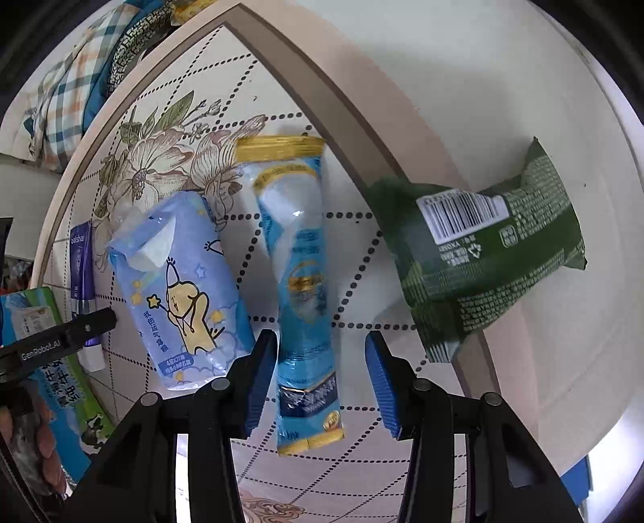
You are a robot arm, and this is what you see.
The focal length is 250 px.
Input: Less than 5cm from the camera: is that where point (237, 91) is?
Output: no
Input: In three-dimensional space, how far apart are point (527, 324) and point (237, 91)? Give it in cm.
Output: about 22.4cm
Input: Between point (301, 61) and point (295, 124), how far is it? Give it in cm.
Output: about 4.7cm
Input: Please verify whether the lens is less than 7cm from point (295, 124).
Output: no
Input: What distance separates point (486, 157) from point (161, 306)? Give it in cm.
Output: about 19.0cm
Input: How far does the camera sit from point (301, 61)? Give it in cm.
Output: about 10.5cm
